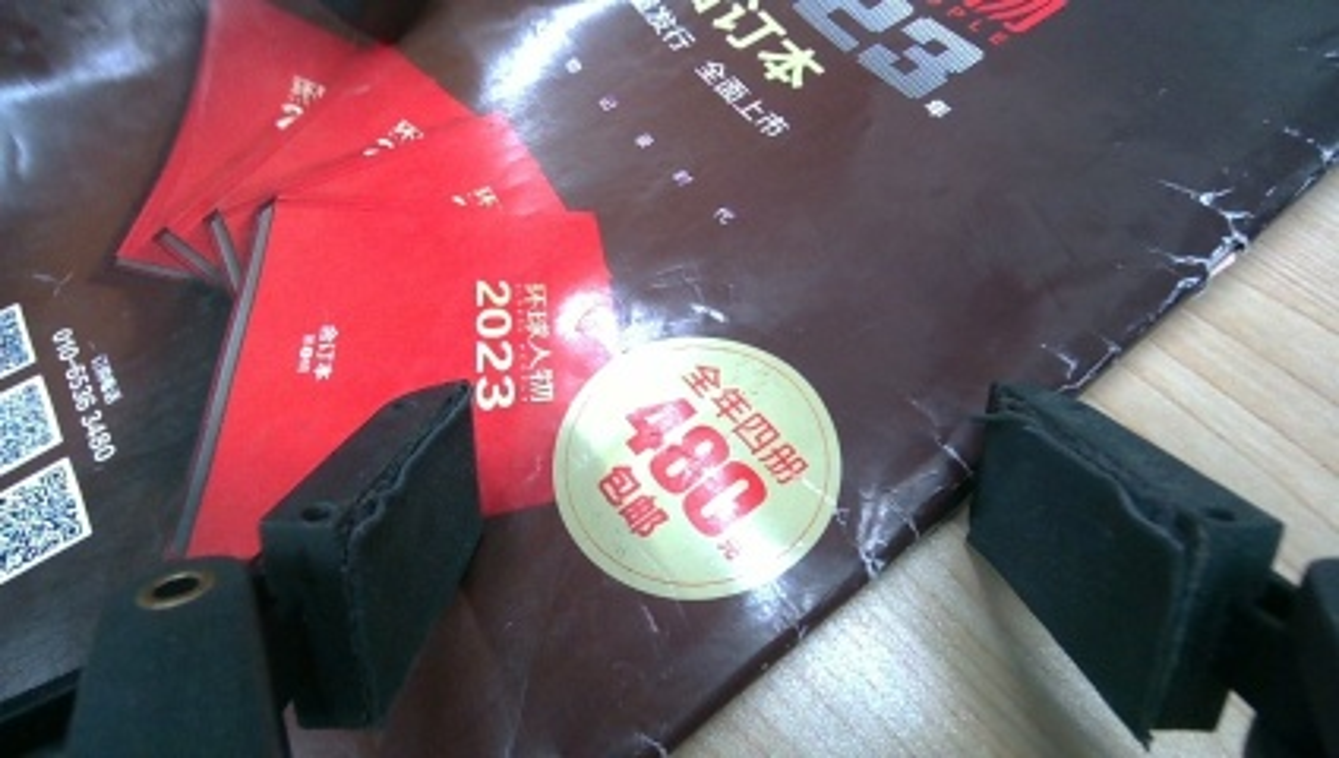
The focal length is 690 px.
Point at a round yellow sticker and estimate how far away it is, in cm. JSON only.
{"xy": [696, 456], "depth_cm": 10.6}
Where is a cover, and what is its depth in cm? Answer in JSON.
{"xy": [904, 197], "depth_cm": 13.0}
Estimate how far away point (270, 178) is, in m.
0.128
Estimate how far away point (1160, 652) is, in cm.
6.2
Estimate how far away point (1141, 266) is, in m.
0.119
